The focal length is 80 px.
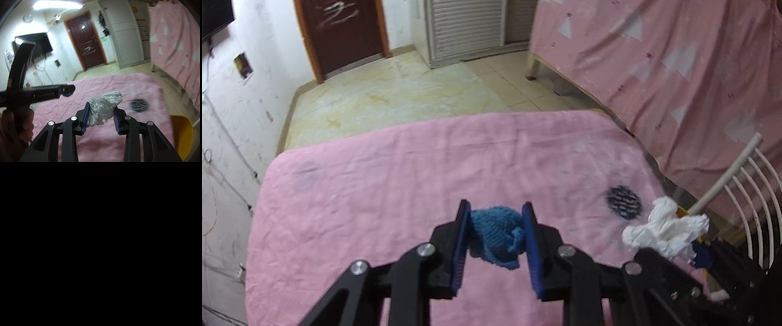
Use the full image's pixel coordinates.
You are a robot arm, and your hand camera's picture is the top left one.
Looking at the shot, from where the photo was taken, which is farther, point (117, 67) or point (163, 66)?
point (117, 67)

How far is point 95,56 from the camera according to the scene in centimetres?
250.6

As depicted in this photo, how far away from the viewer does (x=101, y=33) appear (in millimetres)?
2008

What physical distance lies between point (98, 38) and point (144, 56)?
1.530 metres

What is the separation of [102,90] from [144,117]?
0.182 m

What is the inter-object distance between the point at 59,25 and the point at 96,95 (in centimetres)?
281.9

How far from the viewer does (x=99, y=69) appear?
2484mm

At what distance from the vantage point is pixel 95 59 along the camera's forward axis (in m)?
2.558

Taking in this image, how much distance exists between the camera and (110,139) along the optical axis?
0.131 meters

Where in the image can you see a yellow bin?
(181, 134)

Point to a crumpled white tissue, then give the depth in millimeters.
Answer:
[106,104], 98 millimeters

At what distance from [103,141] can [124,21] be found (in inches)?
84.53

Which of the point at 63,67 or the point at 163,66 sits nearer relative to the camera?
the point at 163,66

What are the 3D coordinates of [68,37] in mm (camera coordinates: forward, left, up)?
(2021, 1059, 1556)

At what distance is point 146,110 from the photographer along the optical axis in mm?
165

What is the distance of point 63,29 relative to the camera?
1.808 metres

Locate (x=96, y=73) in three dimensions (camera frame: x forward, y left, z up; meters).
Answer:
(2.321, 0.126, 0.360)

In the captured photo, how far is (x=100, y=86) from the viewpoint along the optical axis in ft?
1.028

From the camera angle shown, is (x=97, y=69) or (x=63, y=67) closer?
(x=63, y=67)
